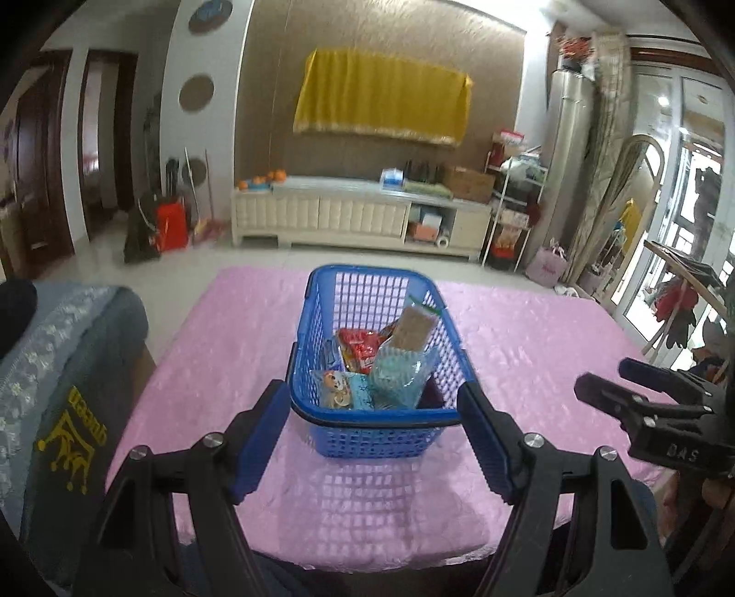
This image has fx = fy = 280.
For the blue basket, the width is 17.7 centimeters.
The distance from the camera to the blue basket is 42.2 centimeters.
